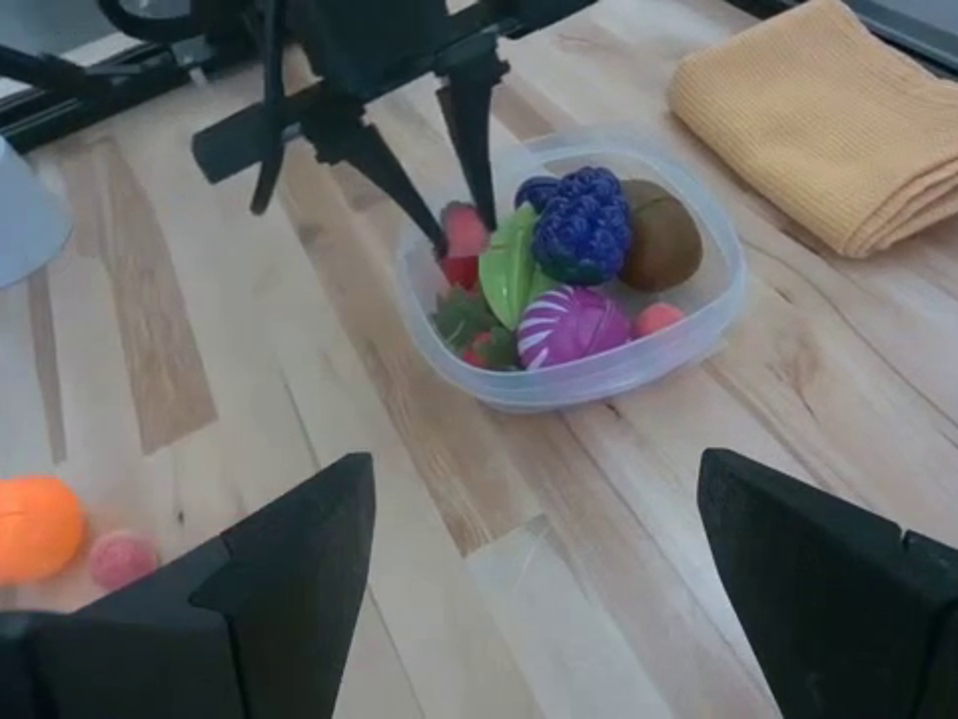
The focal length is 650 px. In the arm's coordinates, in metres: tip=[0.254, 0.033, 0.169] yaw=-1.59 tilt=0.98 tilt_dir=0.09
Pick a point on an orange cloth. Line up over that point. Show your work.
Orange cloth: at (867, 142)
Where the gripper would land: (579, 678)
Offset right in the image ≈ 0.190 m
Offset up in the image ≈ 0.275 m
Image right, in the arm's axes = (cos(yaw), sin(yaw)) = (cos(-1.59), sin(-1.59)) = (-0.019, -1.000)
Image up, in the arm's axes = (-sin(yaw), cos(yaw)) = (1.000, -0.019)
Move = offset right × image right + offset up × image up = 0.190 × (-0.019, -1.000) + 0.275 × (1.000, -0.019) = (0.271, -0.195) m
Goal = tip + move = (0.254, 0.033) + (0.271, -0.195) = (0.525, -0.162) m
Distance to move = √(0.271² + (-0.195)²) = 0.334 m
Lined up already (within 0.02 m)? 0.334 ≥ 0.02, so no
